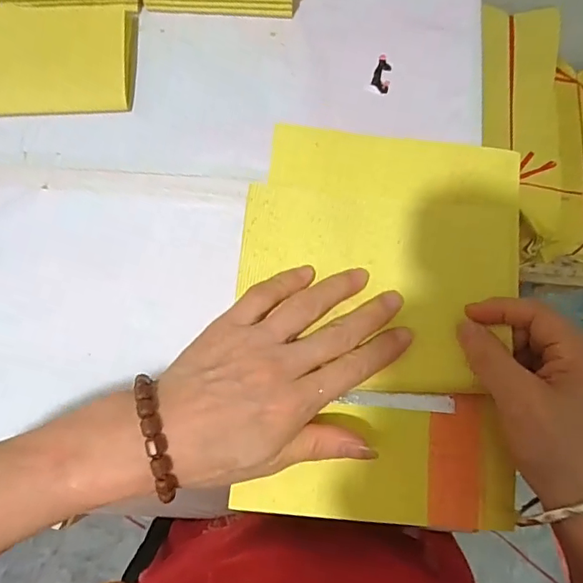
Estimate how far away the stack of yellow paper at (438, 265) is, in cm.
29.0
